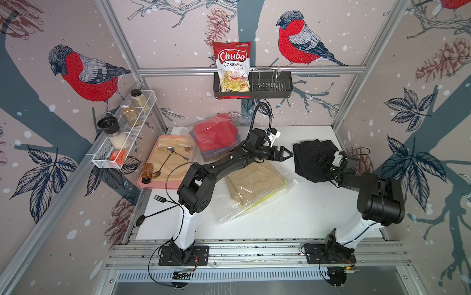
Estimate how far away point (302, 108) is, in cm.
119.5
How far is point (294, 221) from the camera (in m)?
0.838
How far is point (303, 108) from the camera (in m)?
1.198
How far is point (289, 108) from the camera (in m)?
1.194
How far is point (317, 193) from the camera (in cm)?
92.8
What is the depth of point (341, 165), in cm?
80.2
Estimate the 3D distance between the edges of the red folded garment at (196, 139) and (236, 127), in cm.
24.1
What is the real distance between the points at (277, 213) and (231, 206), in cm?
22.5
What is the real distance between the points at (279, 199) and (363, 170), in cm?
52.1
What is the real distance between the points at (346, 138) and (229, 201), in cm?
84.9
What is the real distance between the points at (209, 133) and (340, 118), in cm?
88.2
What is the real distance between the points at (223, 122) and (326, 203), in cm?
70.6
